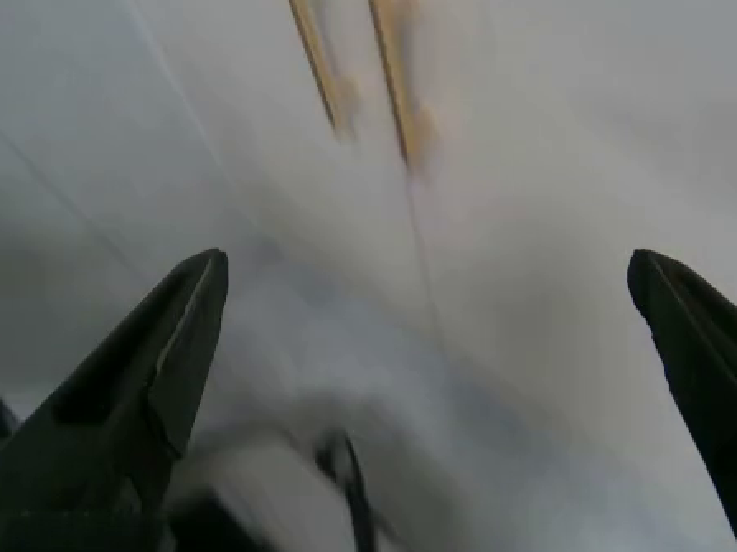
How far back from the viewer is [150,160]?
0.81 meters

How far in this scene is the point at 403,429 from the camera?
86.1cm

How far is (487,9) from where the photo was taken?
0.28m

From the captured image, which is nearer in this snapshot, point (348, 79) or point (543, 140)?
point (543, 140)

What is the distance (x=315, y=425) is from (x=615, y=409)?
0.50m

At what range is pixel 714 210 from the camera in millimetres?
277

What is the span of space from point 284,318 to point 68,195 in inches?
16.41

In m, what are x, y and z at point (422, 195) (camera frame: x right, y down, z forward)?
(0.051, -0.074, 0.495)

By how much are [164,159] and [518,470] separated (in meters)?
0.70

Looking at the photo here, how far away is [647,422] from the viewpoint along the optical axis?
528 mm

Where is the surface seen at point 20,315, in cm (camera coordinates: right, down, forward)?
(-49.8, 5.7, 79.5)

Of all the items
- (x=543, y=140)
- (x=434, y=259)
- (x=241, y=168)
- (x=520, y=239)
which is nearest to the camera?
(x=543, y=140)

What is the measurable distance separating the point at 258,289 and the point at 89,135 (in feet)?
1.41

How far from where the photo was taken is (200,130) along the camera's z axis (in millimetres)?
821

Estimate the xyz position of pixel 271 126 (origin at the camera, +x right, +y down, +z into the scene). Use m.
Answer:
(-0.110, -0.171, 0.622)

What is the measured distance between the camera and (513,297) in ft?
1.72

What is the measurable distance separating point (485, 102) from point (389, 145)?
0.470 feet

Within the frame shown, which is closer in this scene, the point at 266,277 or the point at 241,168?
the point at 241,168

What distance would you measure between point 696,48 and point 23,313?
0.87 metres

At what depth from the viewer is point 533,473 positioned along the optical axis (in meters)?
0.78

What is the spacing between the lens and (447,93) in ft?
1.17

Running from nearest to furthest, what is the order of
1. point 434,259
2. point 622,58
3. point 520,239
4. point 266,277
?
point 622,58 → point 520,239 → point 434,259 → point 266,277
